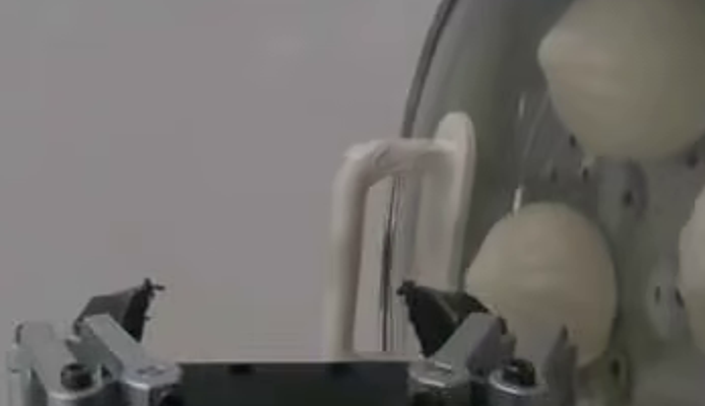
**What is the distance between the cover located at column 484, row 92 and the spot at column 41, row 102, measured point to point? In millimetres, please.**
About 388 millimetres, straight-line.

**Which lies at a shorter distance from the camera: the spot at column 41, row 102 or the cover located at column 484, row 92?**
The cover located at column 484, row 92 is nearer.

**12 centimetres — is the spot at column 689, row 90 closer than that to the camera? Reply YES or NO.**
NO

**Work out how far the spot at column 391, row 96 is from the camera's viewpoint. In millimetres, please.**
It's roughly 625 millimetres from the lens.

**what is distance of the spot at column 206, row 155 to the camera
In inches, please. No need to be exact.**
About 23 inches from the camera.

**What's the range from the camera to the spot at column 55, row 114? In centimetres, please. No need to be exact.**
54 centimetres from the camera.

